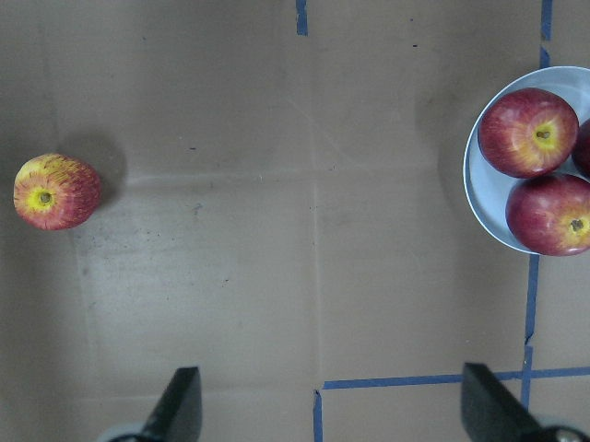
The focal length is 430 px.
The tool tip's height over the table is 29.1 centimeters.
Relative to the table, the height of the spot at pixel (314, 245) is 0.0 centimeters.
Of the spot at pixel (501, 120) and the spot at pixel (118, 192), the spot at pixel (118, 192) is lower.
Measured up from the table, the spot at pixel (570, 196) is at 6.3 centimeters.
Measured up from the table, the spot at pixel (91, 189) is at 3.6 centimeters.
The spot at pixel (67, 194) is 5.9 centimeters above the table.
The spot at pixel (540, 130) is 7.2 centimeters above the table.
